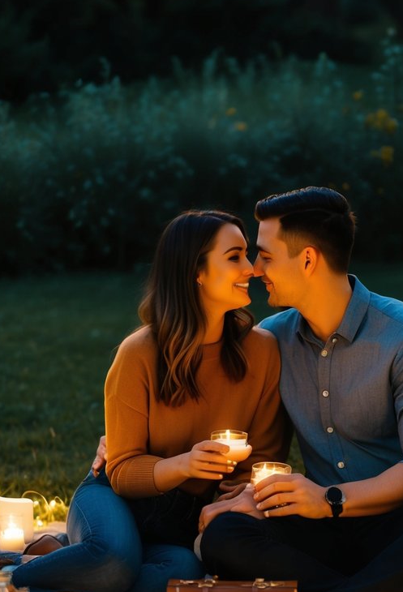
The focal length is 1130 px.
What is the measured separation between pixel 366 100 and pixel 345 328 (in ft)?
27.5

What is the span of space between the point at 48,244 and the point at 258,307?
2.46 meters

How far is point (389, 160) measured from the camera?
1024cm

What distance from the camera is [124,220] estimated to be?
34.0 feet

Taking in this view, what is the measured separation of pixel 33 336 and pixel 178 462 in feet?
15.9

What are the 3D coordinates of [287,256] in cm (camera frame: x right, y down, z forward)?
(29, -13, 385)

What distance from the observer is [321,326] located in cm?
386

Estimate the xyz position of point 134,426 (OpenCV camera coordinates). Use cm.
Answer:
(-23, 44, 388)

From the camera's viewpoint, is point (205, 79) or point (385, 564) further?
point (205, 79)

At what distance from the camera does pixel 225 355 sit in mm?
3967

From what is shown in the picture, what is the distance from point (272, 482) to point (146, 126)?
7.46m

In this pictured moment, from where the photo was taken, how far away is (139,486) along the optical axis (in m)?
3.84

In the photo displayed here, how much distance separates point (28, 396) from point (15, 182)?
3747mm

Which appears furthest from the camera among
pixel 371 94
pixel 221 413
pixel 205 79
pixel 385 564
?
pixel 371 94

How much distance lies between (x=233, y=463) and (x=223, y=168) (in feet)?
22.7

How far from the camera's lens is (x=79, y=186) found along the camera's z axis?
34.1 feet

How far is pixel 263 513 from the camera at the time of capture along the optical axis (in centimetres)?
359

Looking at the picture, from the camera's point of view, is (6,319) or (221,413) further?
(6,319)

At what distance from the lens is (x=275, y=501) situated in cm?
350

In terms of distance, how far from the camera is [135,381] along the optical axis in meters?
3.85

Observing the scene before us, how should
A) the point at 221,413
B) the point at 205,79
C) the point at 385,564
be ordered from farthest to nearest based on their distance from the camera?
the point at 205,79, the point at 221,413, the point at 385,564

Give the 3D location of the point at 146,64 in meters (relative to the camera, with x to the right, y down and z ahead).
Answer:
(-0.94, -3.94, 19.20)

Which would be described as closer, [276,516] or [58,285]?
[276,516]
